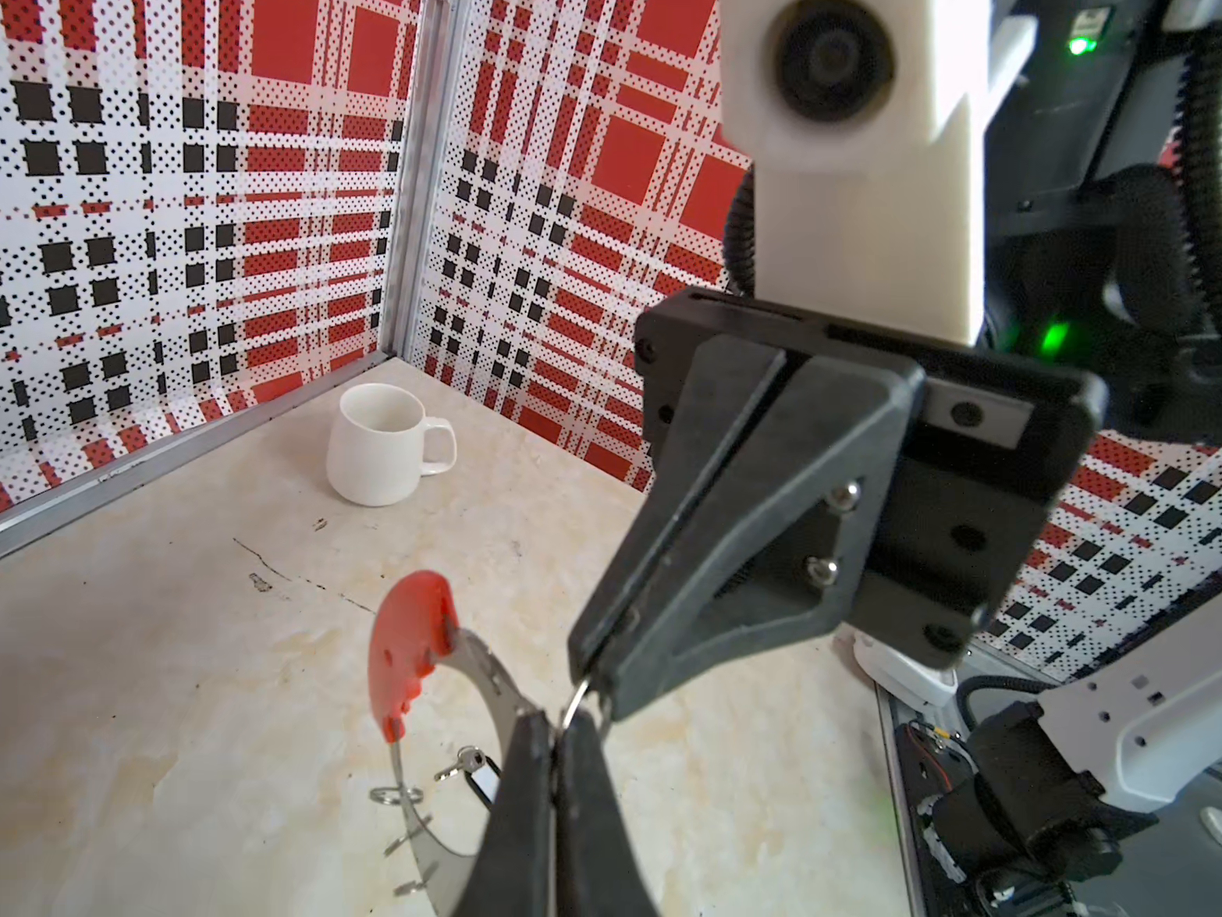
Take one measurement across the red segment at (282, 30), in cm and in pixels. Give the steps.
True span: about 5.3 cm
Edges: (256, 28), (315, 33)
Span in the image = sqrt((315 - 256)^2 + (33 - 28)^2) = 59 px
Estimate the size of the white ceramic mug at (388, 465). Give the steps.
True span: about 11.1 cm
Edges: (378, 505), (407, 392)
Span in the image = sqrt((407 - 378)^2 + (505 - 392)^2) = 117 px
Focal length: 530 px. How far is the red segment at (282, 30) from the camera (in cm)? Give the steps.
Depth = focal length * true span / span in the image = 530 * 5.3 / 59 = 47.6 cm
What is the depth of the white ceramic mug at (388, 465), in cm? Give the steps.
Depth = focal length * true span / span in the image = 530 * 11.1 / 117 = 50.3 cm
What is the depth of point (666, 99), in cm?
56.6
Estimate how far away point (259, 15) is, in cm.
43.7
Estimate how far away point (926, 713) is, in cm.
53.8
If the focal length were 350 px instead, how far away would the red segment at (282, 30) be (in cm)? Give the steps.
Depth = focal length * true span / span in the image = 350 * 5.3 / 59 = 31.4 cm
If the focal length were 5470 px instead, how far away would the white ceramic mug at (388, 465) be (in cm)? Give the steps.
Depth = focal length * true span / span in the image = 5470 * 11.1 / 117 = 518.9 cm
